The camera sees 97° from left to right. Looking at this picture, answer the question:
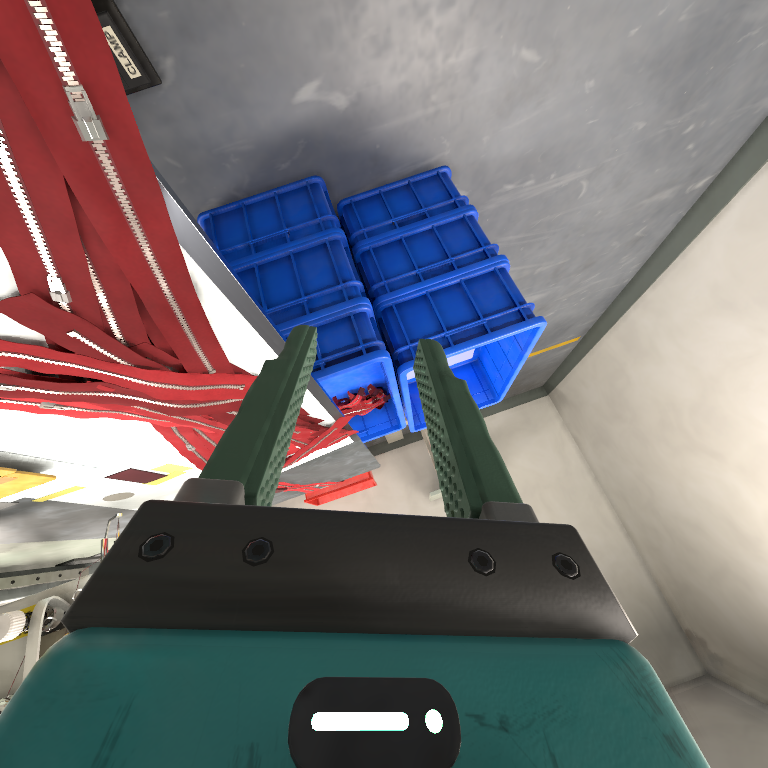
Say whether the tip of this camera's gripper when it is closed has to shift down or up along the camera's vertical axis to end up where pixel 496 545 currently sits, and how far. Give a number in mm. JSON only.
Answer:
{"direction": "down", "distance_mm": 47}

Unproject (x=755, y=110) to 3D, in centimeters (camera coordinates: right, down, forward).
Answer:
(137.8, -101.4, 125.3)

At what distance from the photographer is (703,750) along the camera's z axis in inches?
83.01

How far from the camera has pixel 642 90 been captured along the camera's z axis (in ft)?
3.42

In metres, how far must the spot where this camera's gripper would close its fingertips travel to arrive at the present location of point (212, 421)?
0.20

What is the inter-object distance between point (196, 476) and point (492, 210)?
1.32 meters

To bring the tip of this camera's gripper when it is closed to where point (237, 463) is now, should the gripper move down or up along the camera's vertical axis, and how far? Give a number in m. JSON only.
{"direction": "down", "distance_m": 0.037}

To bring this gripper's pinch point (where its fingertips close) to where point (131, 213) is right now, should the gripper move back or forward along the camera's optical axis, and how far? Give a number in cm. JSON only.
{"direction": "back", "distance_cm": 2.8}

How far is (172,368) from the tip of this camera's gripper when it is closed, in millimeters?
150

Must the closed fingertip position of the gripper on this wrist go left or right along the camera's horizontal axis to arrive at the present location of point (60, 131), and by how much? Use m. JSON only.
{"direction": "left", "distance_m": 0.096}

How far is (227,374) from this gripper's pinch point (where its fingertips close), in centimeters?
14.6

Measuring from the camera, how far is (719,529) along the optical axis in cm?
216.3

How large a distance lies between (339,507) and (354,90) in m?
3.45

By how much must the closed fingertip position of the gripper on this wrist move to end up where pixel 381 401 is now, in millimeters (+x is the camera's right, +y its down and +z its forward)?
(-1, 81, 1058)

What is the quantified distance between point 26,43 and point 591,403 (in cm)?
355.7

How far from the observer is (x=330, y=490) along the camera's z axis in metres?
2.95

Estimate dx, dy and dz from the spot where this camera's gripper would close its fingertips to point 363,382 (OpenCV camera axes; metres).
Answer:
(-0.060, 0.013, 0.955)

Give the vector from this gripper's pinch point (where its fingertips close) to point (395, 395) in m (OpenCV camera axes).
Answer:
(0.040, 0.049, 0.759)

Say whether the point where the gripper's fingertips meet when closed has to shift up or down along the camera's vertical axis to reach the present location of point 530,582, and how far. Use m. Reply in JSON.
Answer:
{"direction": "down", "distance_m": 0.050}

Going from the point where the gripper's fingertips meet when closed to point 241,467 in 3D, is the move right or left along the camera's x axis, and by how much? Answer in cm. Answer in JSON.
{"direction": "left", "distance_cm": 2.5}
